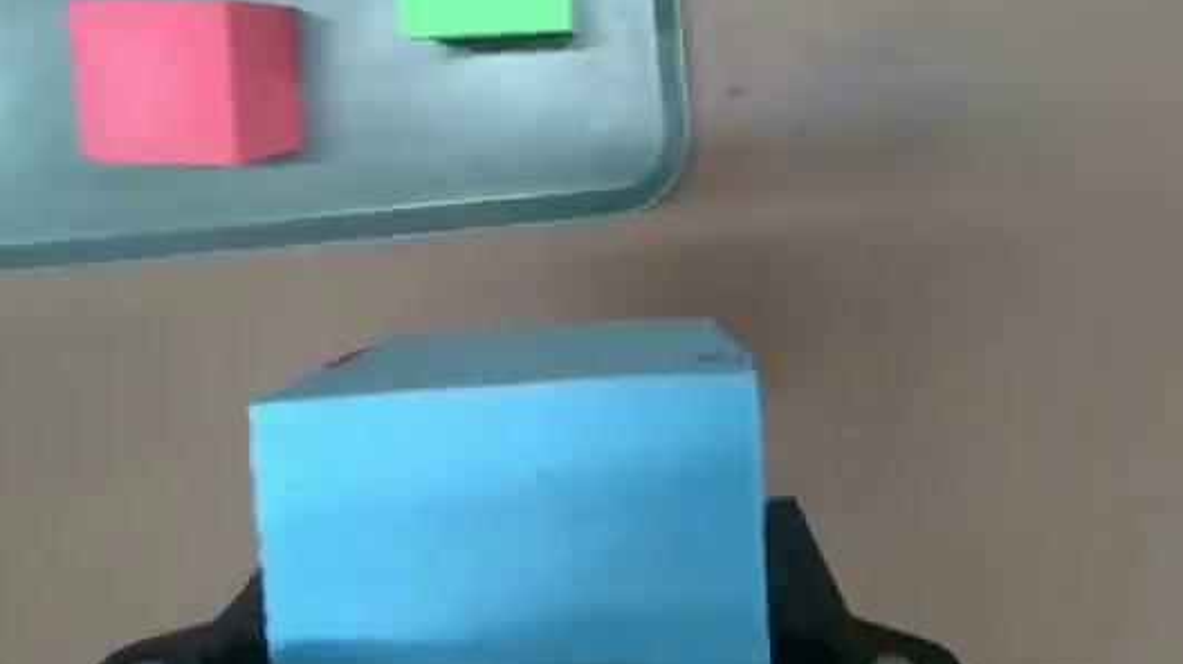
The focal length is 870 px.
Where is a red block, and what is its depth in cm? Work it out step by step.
Pixel: (182, 81)
Edge pixels: (184, 1), (184, 164)
Apparent size = 164 − 1 = 163 px
Real size ≈ 5.8 cm
Depth = focal length × real size / apparent size = 870 × 5.8 / 163 = 31.0 cm
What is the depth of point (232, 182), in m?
0.381
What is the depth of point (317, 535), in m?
0.105
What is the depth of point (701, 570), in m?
0.105
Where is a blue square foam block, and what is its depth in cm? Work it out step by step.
Pixel: (510, 519)
Edge pixels: (263, 569), (761, 549)
Apparent size = √((761 − 263)² + (569 − 549)²) = 498 px
Real size ≈ 6.1 cm
Depth = focal length × real size / apparent size = 870 × 6.1 / 498 = 10.7 cm
